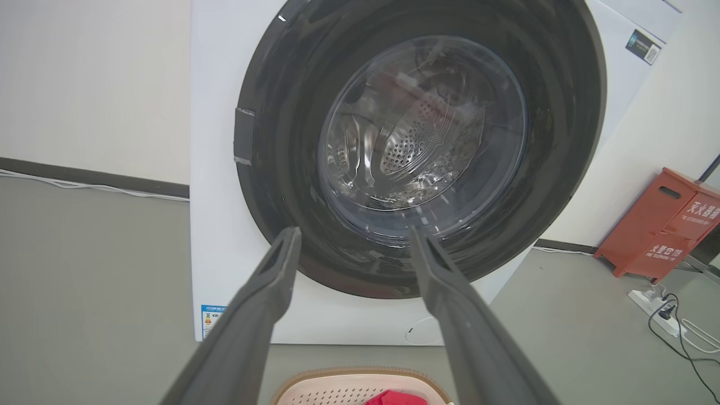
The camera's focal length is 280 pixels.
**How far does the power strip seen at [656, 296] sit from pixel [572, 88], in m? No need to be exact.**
1.21 m

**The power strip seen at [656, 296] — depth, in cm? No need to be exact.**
98 cm

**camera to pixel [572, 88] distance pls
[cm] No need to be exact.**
33 cm

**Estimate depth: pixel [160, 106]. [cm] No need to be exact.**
75 cm

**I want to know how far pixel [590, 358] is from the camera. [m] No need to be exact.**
0.73 m

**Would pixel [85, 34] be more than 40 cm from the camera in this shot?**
yes

